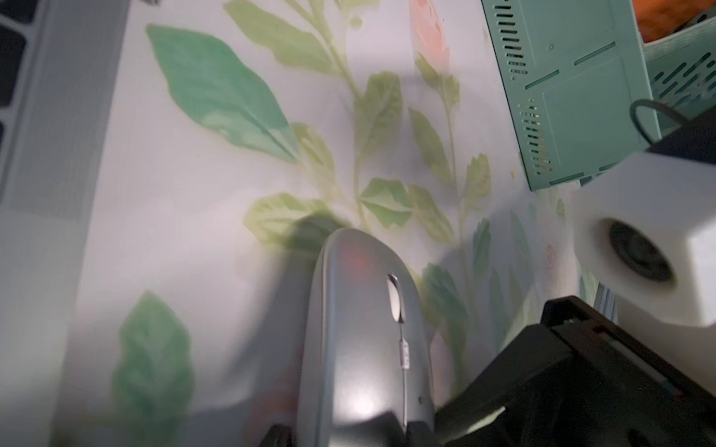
(1) How far back from the lens is the spot at (280,5)?
[A] 0.13 metres [B] 0.19 metres
Solution: A
(2) I'd like the distance from the camera to the spot at (704,244).
[A] 0.11 metres [B] 0.07 metres
Solution: B
(3) What is the direct line distance between the spot at (229,261) and the spot at (137,208)?
[A] 0.03 metres [B] 0.09 metres [C] 0.05 metres
Solution: A
